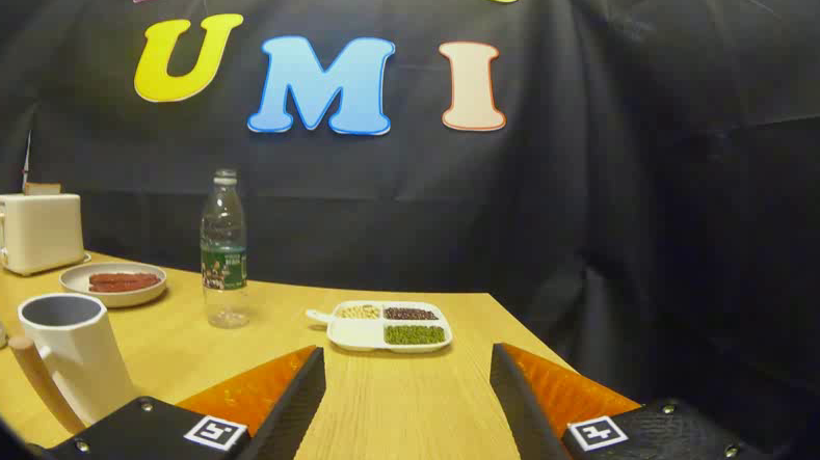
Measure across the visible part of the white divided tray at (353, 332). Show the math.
Physical size: about 14.6 cm
Opposite edges: (327, 324), (450, 328)
Apparent size = sqrt((450 - 327)^2 + (328 - 324)^2) = 123 px
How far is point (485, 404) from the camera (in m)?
0.250
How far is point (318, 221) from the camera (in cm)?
77.6
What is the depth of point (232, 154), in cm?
72.8
